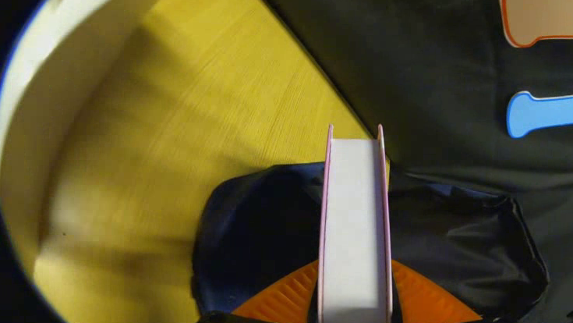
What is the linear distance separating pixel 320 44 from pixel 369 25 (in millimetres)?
101

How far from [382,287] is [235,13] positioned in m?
0.381

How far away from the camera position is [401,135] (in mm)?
528

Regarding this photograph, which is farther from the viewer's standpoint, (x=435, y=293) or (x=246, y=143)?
(x=246, y=143)

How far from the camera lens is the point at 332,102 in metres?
0.468

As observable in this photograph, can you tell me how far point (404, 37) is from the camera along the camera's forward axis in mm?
289

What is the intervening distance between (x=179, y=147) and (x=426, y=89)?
39.4 centimetres

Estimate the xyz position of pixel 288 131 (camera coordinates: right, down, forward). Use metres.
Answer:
(0.001, -0.050, 0.366)

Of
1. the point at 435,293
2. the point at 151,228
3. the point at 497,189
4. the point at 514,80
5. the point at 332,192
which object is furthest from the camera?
the point at 497,189

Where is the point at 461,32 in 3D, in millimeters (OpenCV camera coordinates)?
(226, -209, 237)

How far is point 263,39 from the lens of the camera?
0.335 meters

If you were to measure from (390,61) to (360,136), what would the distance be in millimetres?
239

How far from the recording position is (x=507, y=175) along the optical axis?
1.726 ft

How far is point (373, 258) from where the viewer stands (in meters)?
0.102

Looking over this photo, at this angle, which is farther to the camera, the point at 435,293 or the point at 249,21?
the point at 249,21

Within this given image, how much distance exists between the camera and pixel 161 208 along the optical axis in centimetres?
20.9

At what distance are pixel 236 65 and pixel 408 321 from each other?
0.326m

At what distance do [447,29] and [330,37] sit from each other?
18.2 centimetres

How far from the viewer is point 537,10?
0.131 m

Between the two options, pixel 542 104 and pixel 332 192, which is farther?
pixel 542 104

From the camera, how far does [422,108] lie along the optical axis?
0.418 metres

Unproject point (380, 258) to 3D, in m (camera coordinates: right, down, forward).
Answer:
(0.040, 0.052, 0.101)

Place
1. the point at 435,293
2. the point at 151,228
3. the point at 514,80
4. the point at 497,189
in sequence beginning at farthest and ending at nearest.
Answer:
the point at 497,189 > the point at 514,80 > the point at 151,228 > the point at 435,293
